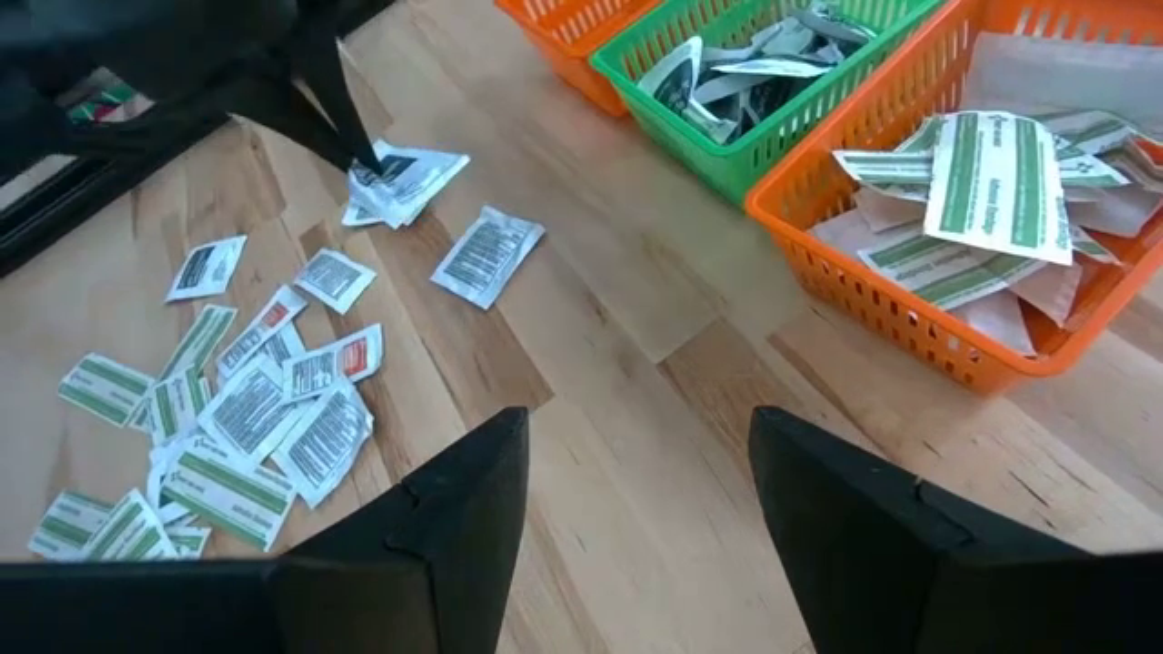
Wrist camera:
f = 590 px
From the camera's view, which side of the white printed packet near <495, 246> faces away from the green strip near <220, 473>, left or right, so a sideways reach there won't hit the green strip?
right
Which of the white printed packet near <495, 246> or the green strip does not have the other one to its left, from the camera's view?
the green strip
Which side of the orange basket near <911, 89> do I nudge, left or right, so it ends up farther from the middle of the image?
left
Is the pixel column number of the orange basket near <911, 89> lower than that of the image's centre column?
no
